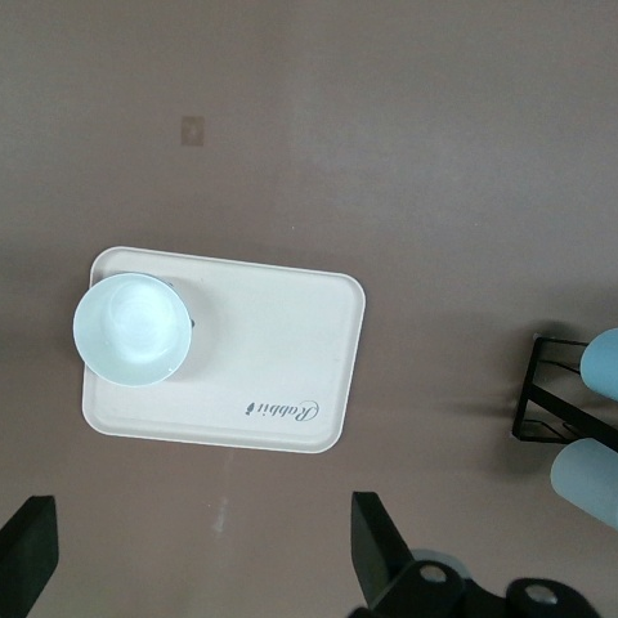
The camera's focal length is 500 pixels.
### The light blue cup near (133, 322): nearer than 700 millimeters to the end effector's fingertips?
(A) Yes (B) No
A

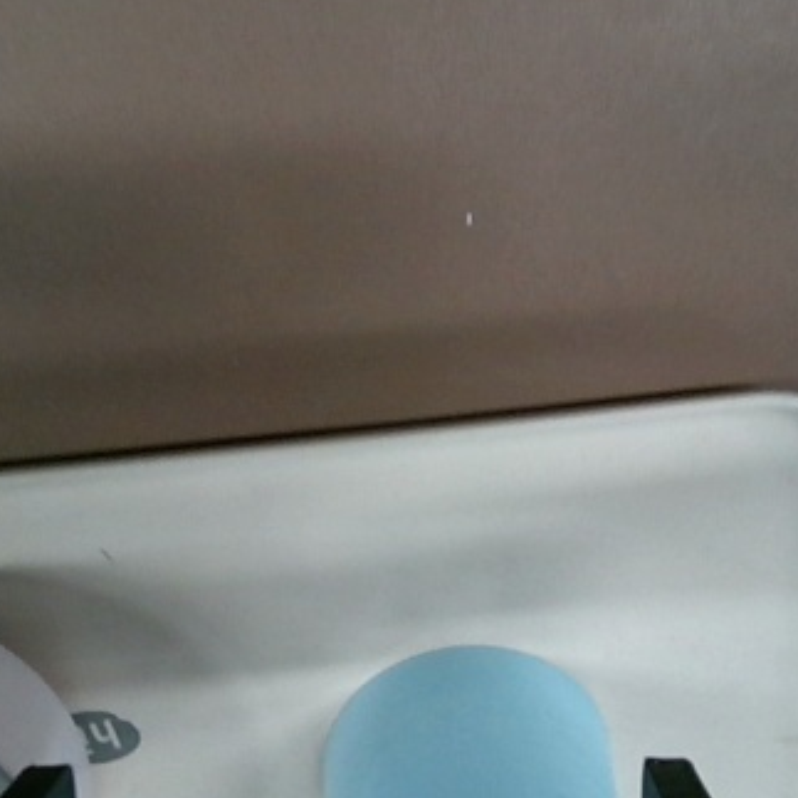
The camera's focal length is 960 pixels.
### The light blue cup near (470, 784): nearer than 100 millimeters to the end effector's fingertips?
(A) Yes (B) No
A

